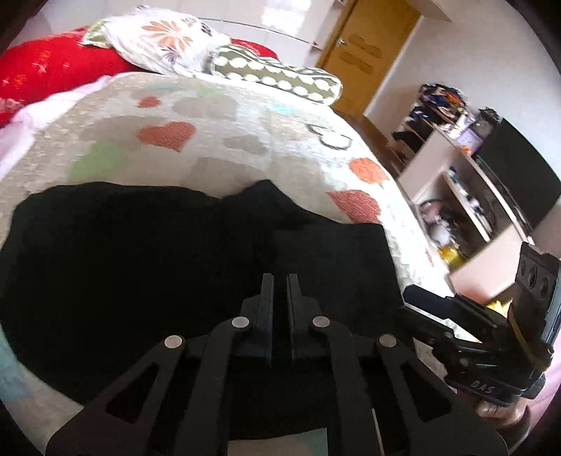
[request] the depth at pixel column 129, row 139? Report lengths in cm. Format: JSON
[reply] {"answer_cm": 23.3}
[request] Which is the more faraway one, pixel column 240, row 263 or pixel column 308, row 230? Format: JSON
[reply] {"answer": "pixel column 308, row 230"}
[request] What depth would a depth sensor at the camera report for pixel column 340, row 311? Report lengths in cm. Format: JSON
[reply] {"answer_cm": 16.4}
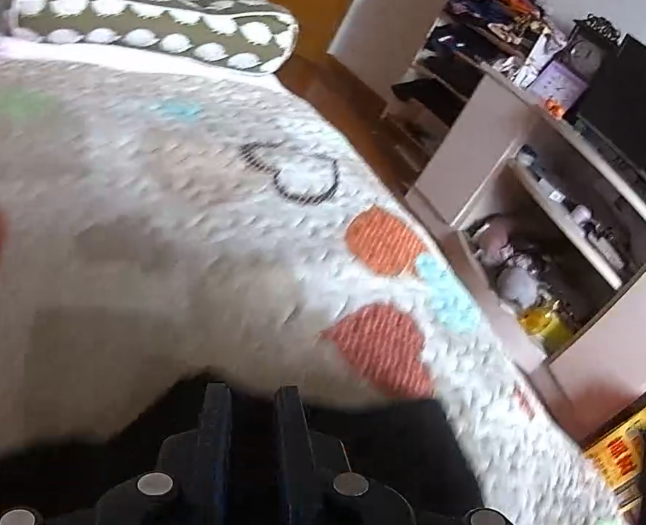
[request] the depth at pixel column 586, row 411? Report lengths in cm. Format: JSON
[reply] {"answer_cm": 121.0}
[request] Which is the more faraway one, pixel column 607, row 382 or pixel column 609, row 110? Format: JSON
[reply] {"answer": "pixel column 609, row 110"}
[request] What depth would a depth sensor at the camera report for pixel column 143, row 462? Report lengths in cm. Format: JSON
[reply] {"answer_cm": 16.5}
